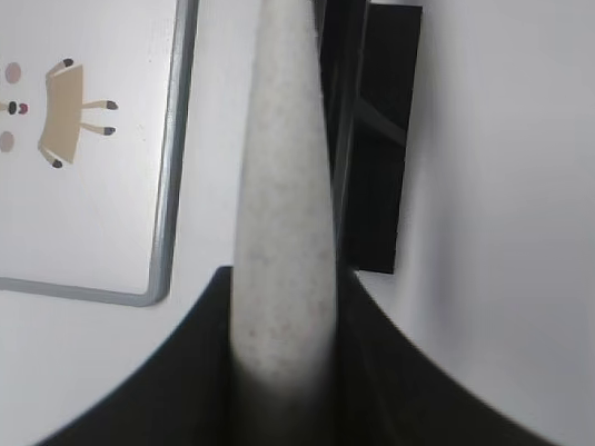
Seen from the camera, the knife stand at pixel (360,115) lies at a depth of 21 centimetres.
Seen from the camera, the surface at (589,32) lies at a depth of 30 centimetres.
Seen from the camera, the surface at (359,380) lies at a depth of 8 centimetres.
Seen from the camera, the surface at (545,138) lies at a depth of 31 centimetres.
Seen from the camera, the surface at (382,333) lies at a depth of 9 centimetres.
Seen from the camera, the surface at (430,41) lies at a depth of 31 centimetres.
